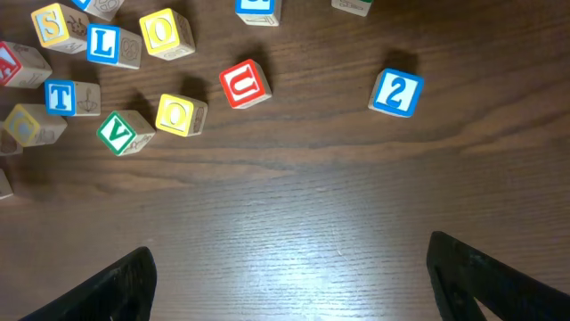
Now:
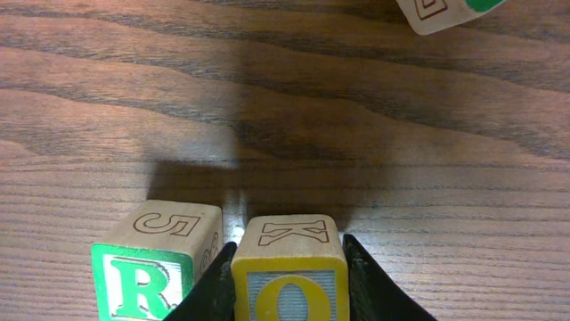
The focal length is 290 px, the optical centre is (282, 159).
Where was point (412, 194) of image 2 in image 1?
[153, 201]
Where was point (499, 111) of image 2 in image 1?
[168, 170]
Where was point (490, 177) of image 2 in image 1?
[173, 192]
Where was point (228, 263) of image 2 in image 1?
on the gripper
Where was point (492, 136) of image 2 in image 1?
[169, 179]
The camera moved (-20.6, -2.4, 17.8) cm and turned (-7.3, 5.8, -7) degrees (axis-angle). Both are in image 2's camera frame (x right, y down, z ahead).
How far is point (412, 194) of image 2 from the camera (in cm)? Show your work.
Match in image 1: (153, 201)
Lens distortion: small
Without the rotation = (153, 201) rotated by (7.3, -5.8, 7) degrees = (115, 146)
Disparity in x = 115 - 412 = -297 px
Pixels from centre = 115 - 282 = -167 px
Depth = (focal length * move right - pixels from centre * move ahead) / disparity = (290 * (-20.6) - (-167) * 17.8) / (-297) = (-5974 - (-2972.6)) / (-297) = -3001.4 / (-297) = 10.1 cm
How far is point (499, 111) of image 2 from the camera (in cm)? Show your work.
Match in image 1: (168, 170)
Lens distortion: small
Without the rotation = (168, 170) rotated by (7.3, -5.8, 7) degrees = (134, 116)
Disparity in x = 134 - 499 = -365 px
Pixels from centre = 134 - 282 = -148 px
Depth = (focal length * move right - pixels from centre * move ahead) / disparity = (290 * (-20.6) - (-148) * 17.8) / (-365) = (-5974 - (-2634.4)) / (-365) = -3339.6 / (-365) = 9.1 cm
